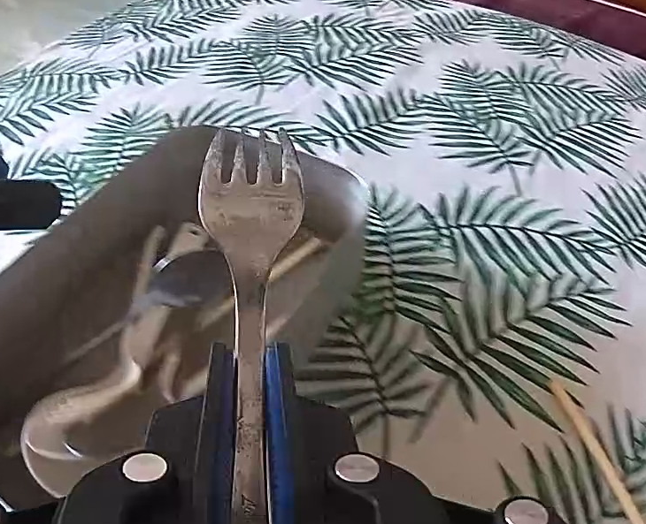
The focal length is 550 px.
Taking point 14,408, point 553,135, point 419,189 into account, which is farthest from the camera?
point 553,135

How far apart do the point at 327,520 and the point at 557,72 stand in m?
0.495

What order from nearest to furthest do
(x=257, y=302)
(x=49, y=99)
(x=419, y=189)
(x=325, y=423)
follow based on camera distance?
(x=325, y=423), (x=257, y=302), (x=419, y=189), (x=49, y=99)

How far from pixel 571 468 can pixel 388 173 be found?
0.214 m

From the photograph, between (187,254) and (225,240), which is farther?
(187,254)

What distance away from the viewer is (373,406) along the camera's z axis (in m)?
0.238

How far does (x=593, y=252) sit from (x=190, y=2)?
509 millimetres

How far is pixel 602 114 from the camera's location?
1.358 feet

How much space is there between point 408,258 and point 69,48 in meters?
0.428

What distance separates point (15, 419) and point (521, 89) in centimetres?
44.4

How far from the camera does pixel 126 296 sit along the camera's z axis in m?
0.272

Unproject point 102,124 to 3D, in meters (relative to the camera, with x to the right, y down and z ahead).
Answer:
(-0.169, -0.106, 0.386)

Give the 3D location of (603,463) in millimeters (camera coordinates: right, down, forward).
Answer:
(129, 91, 211)

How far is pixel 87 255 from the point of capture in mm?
256

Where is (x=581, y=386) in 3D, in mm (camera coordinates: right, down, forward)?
(129, 62, 244)

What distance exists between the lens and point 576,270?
29.4 cm

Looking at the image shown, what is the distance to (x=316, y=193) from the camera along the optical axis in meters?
0.282

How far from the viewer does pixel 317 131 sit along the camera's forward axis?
0.382 m

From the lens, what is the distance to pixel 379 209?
326mm

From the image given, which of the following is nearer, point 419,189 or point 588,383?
point 588,383

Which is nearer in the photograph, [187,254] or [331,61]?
[187,254]

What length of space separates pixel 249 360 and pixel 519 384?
0.169 metres

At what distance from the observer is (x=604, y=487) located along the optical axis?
20.7 centimetres
